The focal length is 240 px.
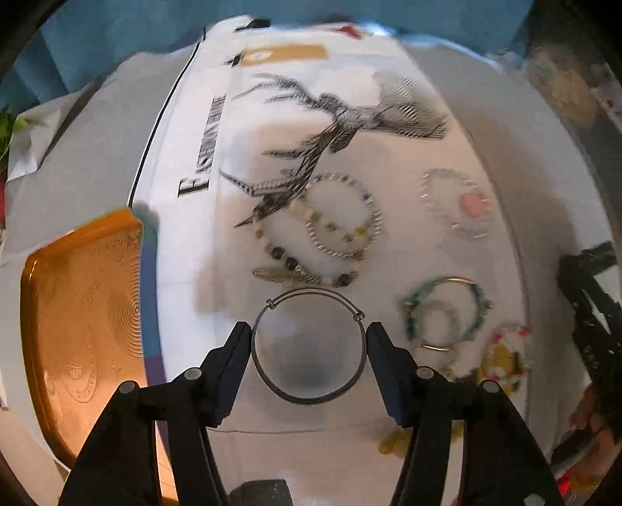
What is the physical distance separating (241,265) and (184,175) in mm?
95

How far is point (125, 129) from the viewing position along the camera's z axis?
0.623ft

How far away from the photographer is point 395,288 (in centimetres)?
13.9

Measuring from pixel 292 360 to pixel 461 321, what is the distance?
0.11 metres

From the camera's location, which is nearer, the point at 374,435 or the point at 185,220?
the point at 374,435

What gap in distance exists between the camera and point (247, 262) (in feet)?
0.47

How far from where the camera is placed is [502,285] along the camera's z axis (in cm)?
13.7

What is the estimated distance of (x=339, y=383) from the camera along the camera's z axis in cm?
12.5

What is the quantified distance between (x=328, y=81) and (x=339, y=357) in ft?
0.81

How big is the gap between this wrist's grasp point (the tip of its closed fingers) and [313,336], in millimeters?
7

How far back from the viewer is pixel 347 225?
0.491ft

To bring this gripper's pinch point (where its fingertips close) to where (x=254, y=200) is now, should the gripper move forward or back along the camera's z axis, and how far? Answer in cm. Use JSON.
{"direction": "forward", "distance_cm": 2.5}

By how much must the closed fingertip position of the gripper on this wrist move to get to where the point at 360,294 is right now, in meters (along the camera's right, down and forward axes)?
(0.030, -0.017, 0.008)

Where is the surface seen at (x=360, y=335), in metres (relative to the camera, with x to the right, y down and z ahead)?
(0.030, 0.041, 0.132)

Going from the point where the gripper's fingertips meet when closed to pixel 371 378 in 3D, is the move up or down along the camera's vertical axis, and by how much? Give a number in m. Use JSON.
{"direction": "down", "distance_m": 0.032}

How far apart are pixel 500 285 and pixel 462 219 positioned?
5.9 centimetres

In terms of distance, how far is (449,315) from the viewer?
13.3 centimetres

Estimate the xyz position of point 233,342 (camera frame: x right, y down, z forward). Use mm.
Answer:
(-32, 33, 95)

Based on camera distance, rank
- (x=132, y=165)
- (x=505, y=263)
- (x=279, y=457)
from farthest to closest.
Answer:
(x=132, y=165)
(x=505, y=263)
(x=279, y=457)

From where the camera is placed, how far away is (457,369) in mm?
124

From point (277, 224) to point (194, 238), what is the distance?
58 millimetres

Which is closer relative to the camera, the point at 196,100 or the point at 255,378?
the point at 255,378

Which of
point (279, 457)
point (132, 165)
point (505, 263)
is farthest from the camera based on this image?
point (132, 165)

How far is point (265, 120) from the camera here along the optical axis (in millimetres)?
177

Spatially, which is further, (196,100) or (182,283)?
(196,100)

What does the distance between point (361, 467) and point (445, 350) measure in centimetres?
9.3

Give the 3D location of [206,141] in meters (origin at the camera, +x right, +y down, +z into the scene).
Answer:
(-0.088, -0.105, 0.173)
